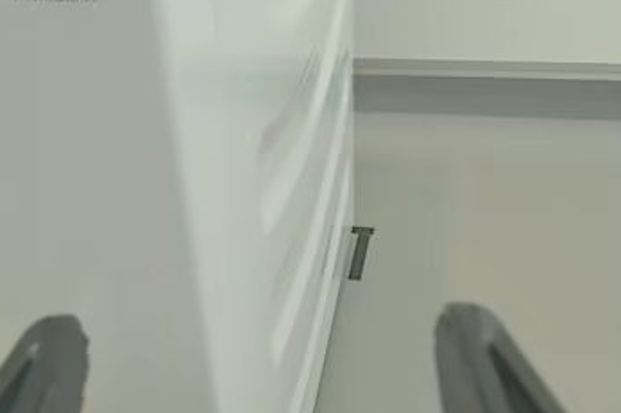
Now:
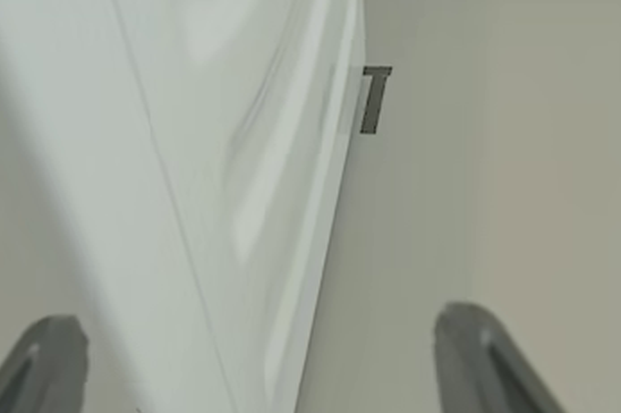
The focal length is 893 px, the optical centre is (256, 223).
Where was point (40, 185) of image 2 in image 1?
[196, 294]
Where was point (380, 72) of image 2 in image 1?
[365, 231]
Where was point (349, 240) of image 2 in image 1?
[339, 365]
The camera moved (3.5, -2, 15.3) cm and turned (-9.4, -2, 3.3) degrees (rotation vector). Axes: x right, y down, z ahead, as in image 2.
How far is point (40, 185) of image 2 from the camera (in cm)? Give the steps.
In image 1: (196, 294)
Lens distortion: small
Corrected for the turn = (196, 294) rotated by (9.4, 2, -3.3) degrees = (227, 150)
Disparity in x = 227 - 40 = 187 px
Pixels from centre = 227 - 256 = -29 px
Depth = (focal length * move right - pixels from centre * move ahead) / disparity = (893 * 3.5 - (-29) * 15.3) / 187 = (3125.5 - (-443.7)) / 187 = 3569.2 / 187 = 19.1 cm
